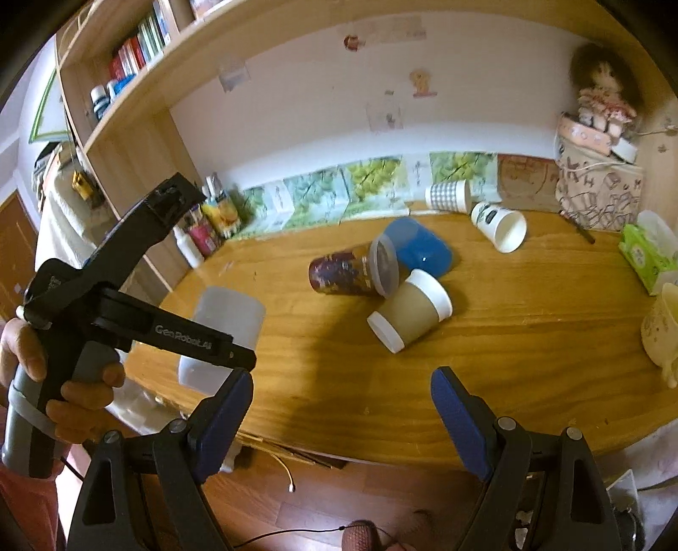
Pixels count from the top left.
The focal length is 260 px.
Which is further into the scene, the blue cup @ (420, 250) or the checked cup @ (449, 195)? the checked cup
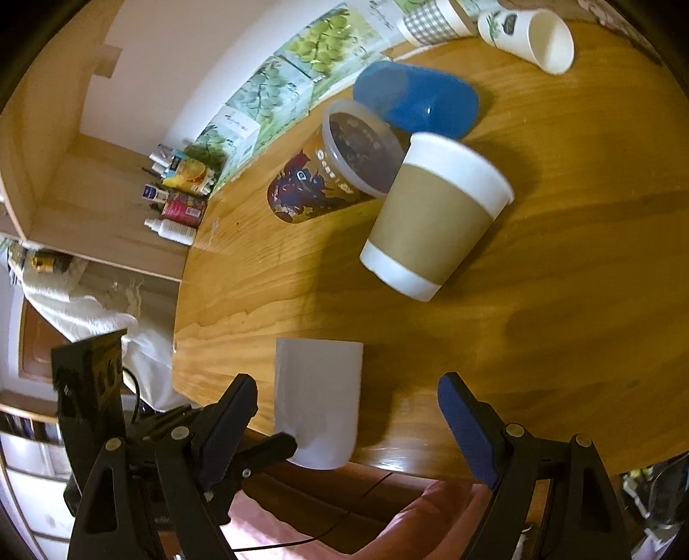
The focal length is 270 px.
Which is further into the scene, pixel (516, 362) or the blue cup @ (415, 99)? the blue cup @ (415, 99)
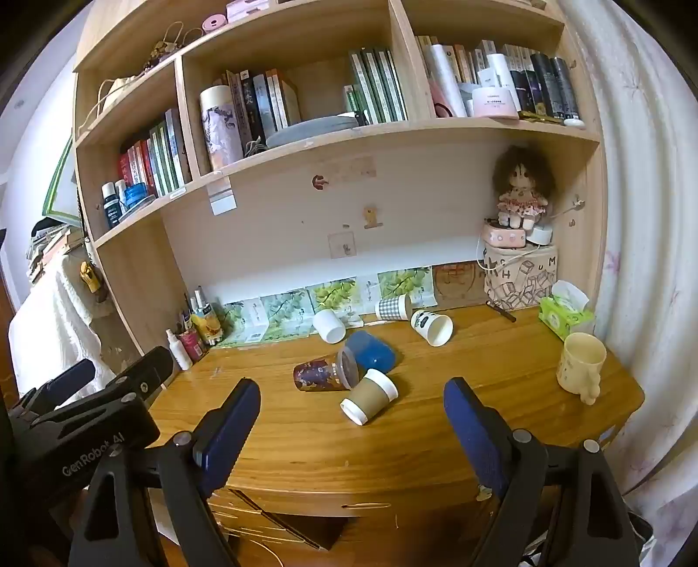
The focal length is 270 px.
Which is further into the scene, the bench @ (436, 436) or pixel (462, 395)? the bench @ (436, 436)
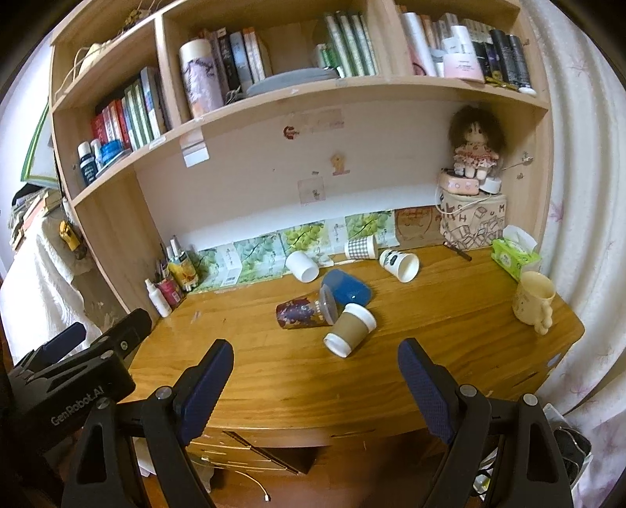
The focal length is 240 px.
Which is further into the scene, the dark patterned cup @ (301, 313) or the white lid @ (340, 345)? the dark patterned cup
